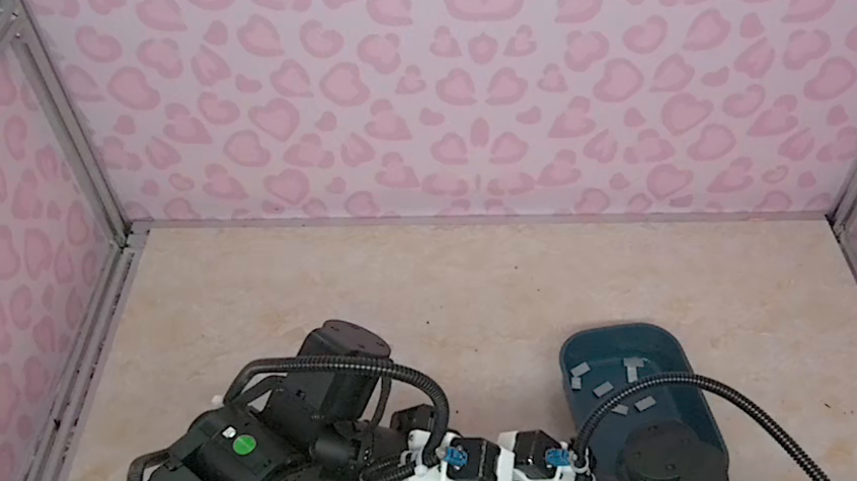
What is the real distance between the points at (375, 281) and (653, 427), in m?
0.644
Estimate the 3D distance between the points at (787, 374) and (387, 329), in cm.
56.1
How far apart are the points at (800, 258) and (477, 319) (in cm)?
52.4
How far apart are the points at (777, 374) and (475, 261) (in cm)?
46.2
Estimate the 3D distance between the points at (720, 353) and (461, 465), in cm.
64.4
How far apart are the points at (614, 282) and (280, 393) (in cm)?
71.3
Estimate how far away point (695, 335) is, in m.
1.091
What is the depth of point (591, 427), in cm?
58.7
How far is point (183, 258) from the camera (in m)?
1.199
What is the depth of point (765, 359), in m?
1.065
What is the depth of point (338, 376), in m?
0.548
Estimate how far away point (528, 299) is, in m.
1.137
